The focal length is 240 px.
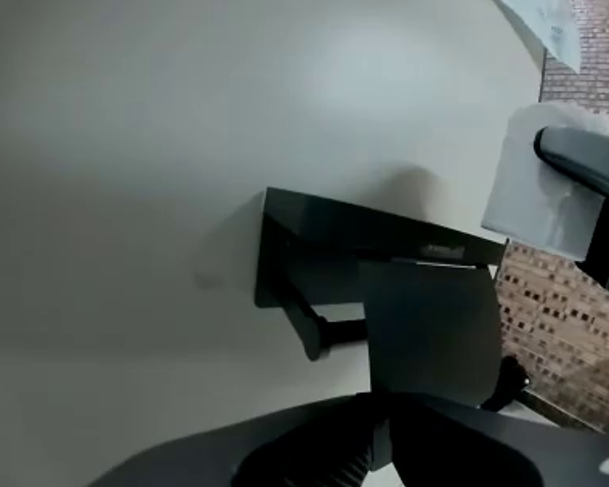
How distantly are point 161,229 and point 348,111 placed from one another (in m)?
0.172

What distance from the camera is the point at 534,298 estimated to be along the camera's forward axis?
132.6cm

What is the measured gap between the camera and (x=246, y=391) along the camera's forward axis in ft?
0.753

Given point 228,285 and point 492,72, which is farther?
point 492,72

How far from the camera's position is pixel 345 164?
20.8cm

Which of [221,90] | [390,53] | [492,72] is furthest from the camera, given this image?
[492,72]

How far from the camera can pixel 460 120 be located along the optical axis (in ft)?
0.773

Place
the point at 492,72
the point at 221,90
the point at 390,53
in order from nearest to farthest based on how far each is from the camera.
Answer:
the point at 221,90 → the point at 390,53 → the point at 492,72

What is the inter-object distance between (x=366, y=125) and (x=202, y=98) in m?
0.131

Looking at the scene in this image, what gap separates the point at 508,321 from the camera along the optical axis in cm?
151.1

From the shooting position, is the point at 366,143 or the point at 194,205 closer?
the point at 194,205

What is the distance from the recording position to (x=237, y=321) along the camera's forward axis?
0.211 metres

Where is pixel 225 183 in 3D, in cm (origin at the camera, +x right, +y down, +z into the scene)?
(-5.8, -4.4, 18.3)

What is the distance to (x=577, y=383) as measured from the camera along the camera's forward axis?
2.713ft

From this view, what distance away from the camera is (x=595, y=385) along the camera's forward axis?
70.1 centimetres

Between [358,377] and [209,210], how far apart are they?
257 mm

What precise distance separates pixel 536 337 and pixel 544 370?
0.297 meters

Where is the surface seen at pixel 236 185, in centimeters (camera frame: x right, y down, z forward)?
(-5.1, -4.3, 18.6)

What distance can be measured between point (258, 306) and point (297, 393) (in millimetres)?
124

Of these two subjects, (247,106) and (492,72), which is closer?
(247,106)

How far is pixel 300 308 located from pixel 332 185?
0.107m

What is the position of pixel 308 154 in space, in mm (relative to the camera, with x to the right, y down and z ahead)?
(1, -71, 196)

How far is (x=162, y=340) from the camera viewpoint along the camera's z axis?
192mm
